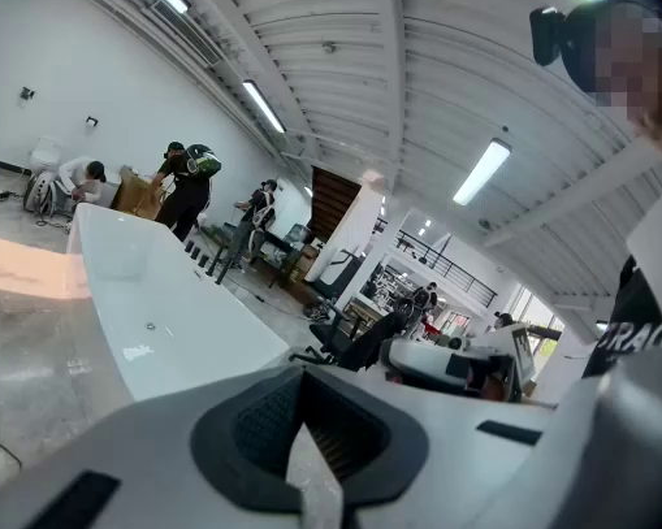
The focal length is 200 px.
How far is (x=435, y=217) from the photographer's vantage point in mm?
3160

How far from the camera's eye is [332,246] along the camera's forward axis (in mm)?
3902

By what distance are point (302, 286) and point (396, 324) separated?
2.426 metres

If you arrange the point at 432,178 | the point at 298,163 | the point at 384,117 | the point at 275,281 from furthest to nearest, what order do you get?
the point at 298,163
the point at 275,281
the point at 432,178
the point at 384,117

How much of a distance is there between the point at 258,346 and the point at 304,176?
4838 mm

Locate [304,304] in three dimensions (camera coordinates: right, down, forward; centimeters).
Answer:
(-47.0, 74.5, 353.7)

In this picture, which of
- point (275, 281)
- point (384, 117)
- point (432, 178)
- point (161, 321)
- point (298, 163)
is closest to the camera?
point (161, 321)

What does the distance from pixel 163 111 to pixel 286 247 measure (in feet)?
10.237

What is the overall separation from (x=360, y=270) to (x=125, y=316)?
315.6 centimetres

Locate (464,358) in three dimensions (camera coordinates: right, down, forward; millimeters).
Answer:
(114, 76, 141)

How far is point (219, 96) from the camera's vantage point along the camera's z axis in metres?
2.363

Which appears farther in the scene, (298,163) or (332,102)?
(298,163)

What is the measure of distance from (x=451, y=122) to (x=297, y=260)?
3.102m

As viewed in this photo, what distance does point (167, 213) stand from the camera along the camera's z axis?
1573 mm

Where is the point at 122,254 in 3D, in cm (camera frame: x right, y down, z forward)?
(-142.6, -8.7, 92.1)

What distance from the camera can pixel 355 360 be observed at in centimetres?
139.1

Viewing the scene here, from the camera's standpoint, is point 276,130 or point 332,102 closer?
point 332,102

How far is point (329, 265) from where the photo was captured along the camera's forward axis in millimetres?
4036

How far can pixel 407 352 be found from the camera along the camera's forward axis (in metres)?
0.149

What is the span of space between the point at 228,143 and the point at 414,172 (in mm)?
3524

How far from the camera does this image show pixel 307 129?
9.813 ft

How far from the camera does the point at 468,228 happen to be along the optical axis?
3005 millimetres

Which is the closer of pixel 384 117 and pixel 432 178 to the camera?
pixel 384 117
